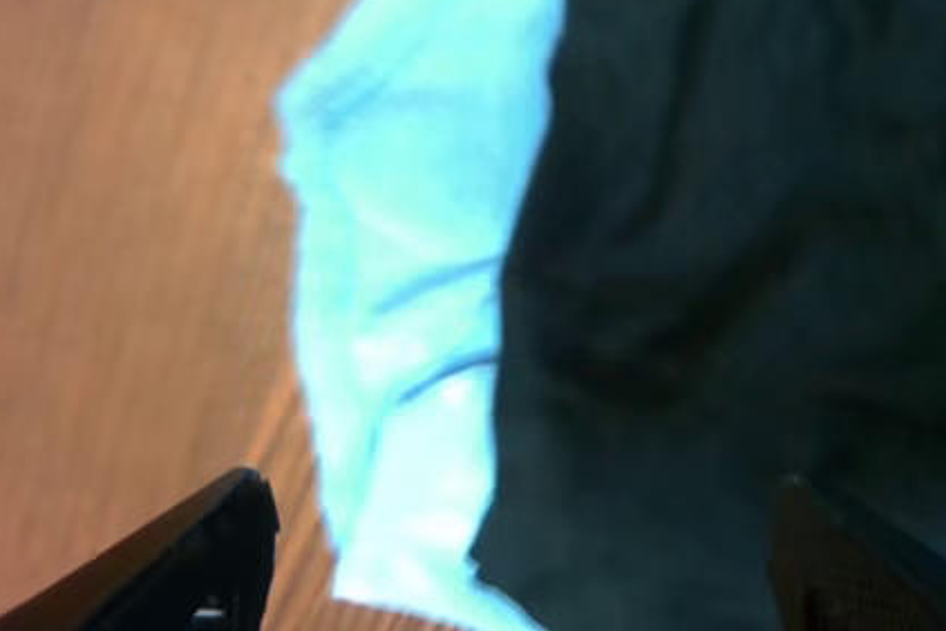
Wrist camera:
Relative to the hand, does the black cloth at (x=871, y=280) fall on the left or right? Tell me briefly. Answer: Pretty sure it's right.
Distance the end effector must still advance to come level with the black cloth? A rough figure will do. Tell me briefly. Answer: Approx. 0.10 m.
